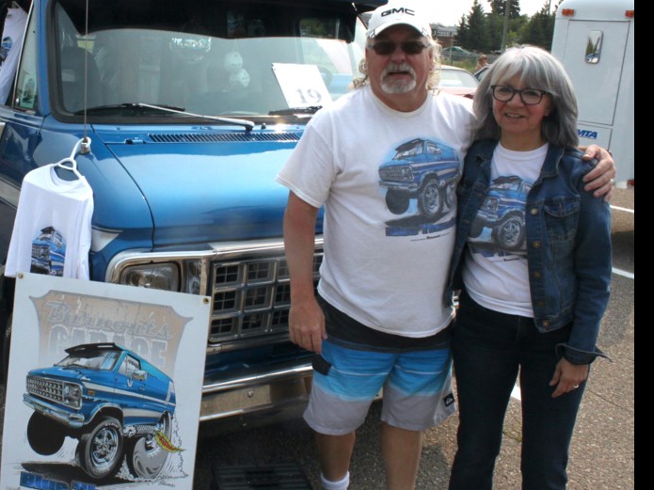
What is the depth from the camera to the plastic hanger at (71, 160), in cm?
287.3
